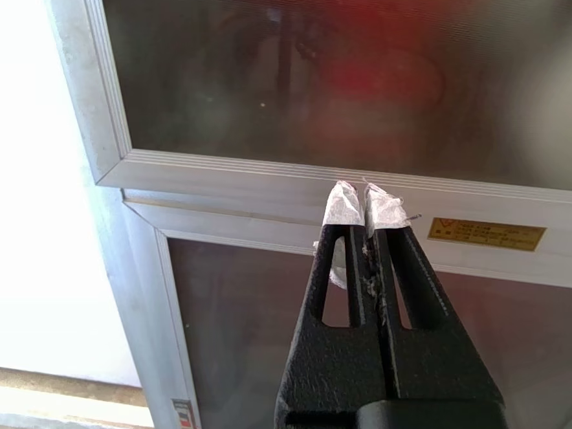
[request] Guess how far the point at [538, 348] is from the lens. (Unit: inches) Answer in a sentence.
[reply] The point at [538, 348] sits 15.4 in from the camera.
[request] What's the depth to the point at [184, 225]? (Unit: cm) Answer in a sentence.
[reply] The range from the camera to the point at [184, 225] is 36.0 cm.
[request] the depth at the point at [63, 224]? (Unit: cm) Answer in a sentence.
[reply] The range from the camera to the point at [63, 224] is 71.2 cm.
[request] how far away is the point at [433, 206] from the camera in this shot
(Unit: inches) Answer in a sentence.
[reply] From the lens, the point at [433, 206] is about 12.1 in away.
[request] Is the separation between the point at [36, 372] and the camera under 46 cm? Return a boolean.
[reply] false
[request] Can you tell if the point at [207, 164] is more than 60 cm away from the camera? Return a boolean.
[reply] false
